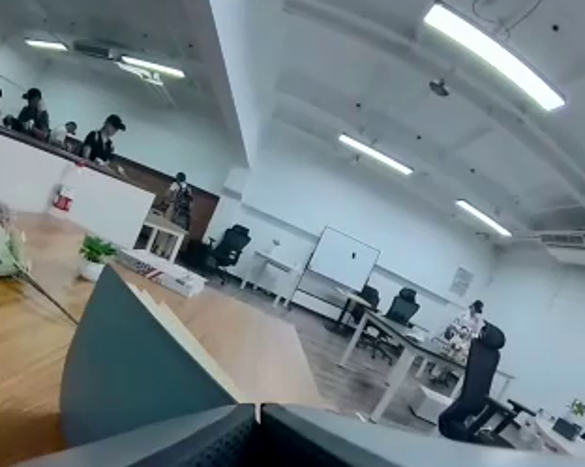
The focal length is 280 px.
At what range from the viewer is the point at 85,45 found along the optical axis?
144.48 inches

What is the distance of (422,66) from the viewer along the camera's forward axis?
275.9cm

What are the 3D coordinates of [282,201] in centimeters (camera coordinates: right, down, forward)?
(-18.1, -58.0, 512.4)

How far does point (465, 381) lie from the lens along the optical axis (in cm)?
160.5

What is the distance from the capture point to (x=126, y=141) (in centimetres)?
474.0

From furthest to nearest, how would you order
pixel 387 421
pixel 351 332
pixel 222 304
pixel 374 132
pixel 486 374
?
pixel 351 332 > pixel 374 132 > pixel 387 421 > pixel 486 374 > pixel 222 304

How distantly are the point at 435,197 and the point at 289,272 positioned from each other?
124.29 inches

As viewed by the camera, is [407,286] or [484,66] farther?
[407,286]

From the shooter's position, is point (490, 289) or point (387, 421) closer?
point (387, 421)

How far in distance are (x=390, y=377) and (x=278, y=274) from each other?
8.385 ft

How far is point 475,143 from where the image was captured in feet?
12.098

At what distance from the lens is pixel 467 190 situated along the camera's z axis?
4677 mm

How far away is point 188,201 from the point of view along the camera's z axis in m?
4.396

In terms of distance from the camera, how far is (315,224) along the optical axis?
16.959 feet

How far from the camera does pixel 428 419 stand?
2.522 m

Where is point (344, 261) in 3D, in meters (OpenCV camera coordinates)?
(0.946, 0.503, 5.163)

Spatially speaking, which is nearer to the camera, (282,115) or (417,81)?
(417,81)

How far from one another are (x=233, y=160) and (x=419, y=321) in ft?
15.461

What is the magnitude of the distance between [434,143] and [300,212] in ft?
8.111

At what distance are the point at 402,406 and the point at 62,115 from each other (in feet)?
24.146

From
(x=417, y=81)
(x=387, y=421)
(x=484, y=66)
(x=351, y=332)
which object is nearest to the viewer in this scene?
(x=387, y=421)

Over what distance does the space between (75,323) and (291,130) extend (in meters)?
5.284

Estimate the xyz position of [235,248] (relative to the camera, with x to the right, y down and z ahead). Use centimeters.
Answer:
(-97.7, 24.9, 477.5)
